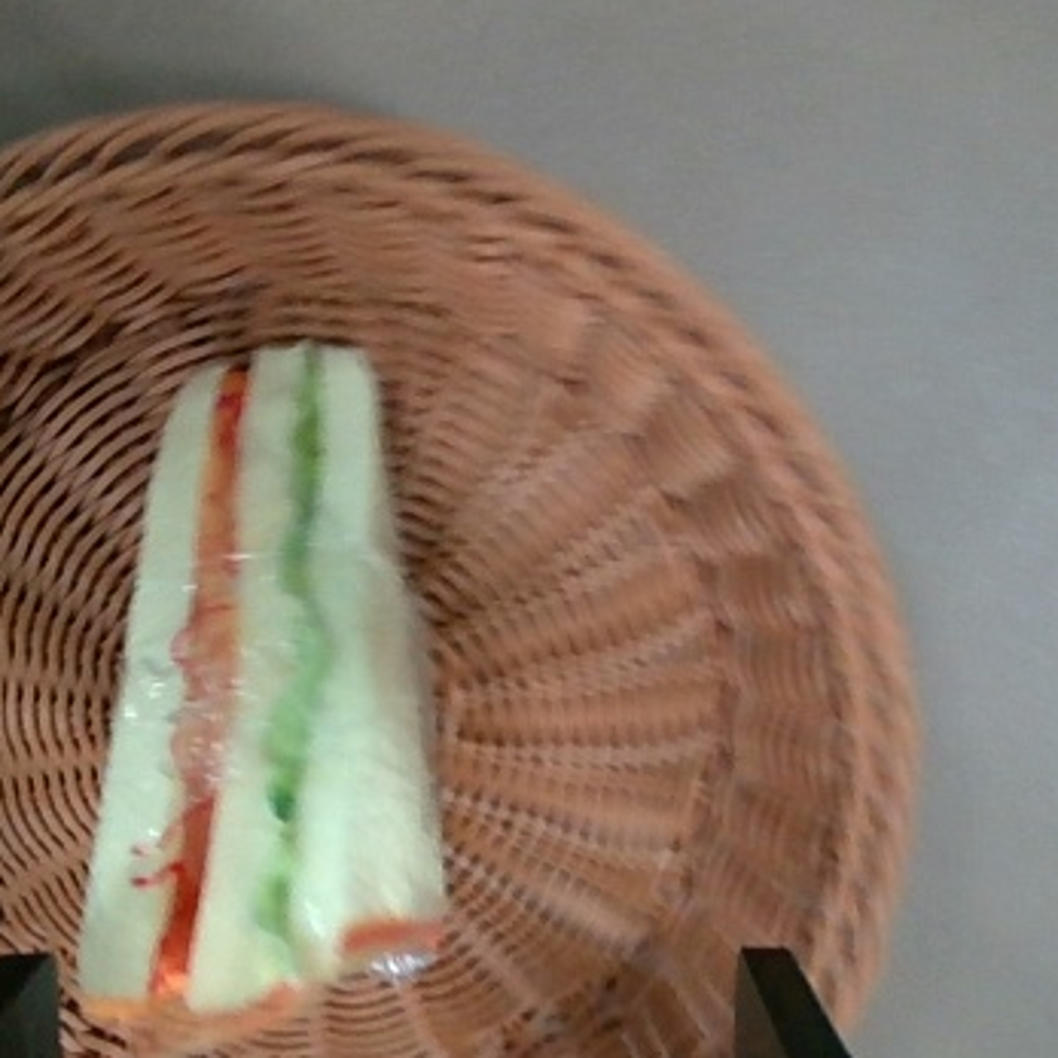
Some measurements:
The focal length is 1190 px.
the sandwich breadth (cm):
7
range the basket near (675, 632) to the sandwich near (269, 684) (cm):
11
the sandwich estimated length (cm):
14
